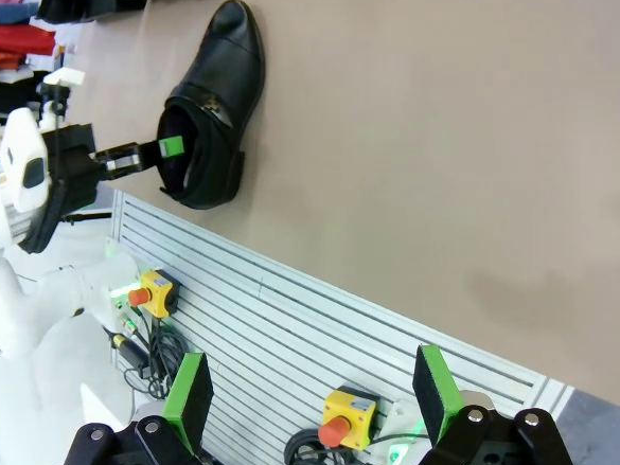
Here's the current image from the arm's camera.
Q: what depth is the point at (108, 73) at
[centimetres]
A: 65.9 cm
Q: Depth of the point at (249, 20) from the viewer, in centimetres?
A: 42.7 cm
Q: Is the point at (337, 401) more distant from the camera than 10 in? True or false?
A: true
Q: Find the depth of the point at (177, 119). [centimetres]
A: 42.8 cm
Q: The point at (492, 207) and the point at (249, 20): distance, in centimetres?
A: 35.5 cm
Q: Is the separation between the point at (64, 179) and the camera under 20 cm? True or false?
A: false
